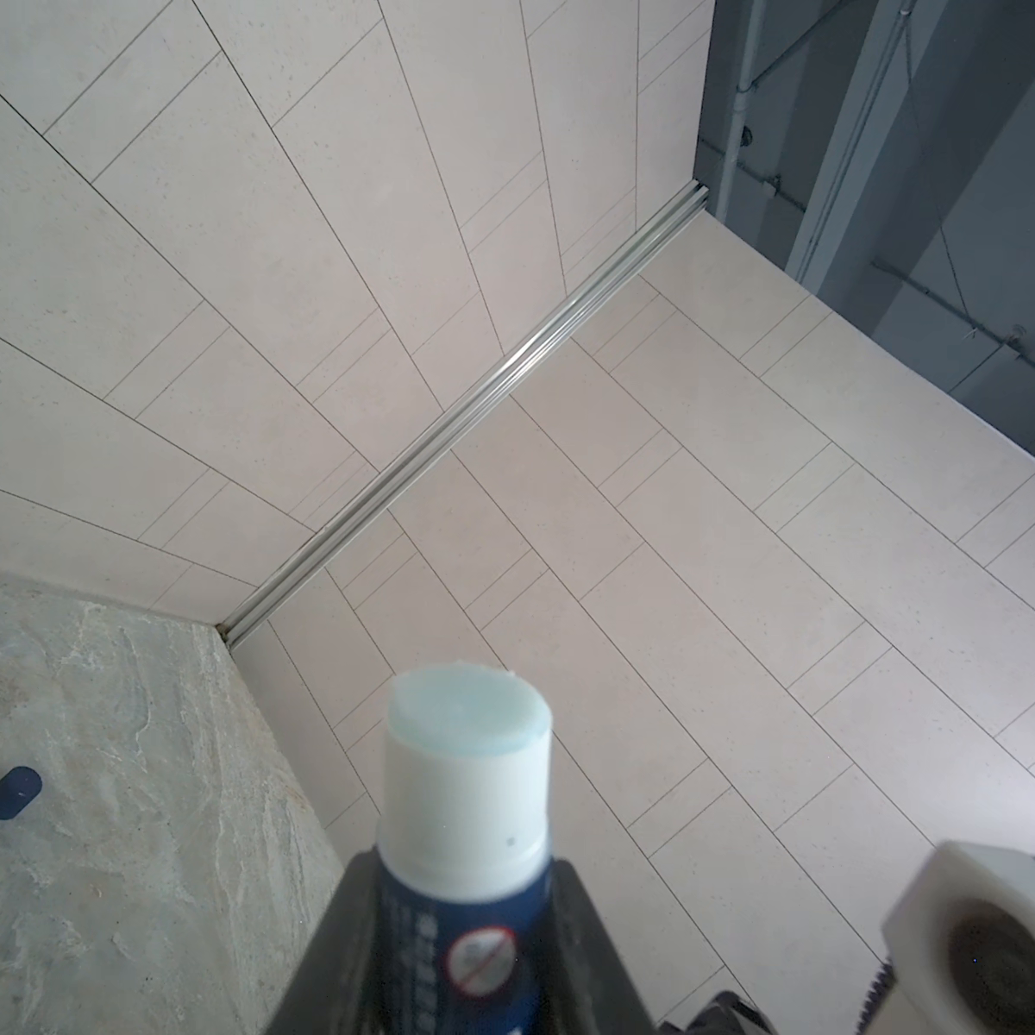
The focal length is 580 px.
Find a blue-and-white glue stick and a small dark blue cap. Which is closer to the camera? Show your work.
Blue-and-white glue stick: at (469, 720), depth ≈ 7.4 cm
Small dark blue cap: at (15, 788), depth ≈ 41.2 cm
Compare the depths: 7.4 < 41.2
Closer to the camera: blue-and-white glue stick
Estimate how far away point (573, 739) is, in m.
0.747
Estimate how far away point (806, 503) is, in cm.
73.9
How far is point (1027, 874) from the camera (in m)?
0.112
